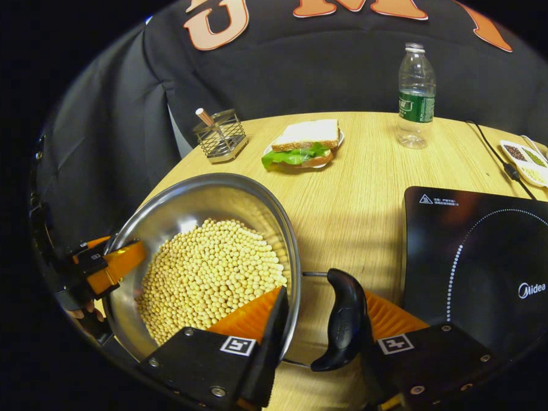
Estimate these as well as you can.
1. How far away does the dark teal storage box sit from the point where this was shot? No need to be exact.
Not found.
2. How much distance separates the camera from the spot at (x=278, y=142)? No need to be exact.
12 inches.
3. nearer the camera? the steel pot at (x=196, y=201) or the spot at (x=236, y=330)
The spot at (x=236, y=330).
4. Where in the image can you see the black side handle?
(x=343, y=319)
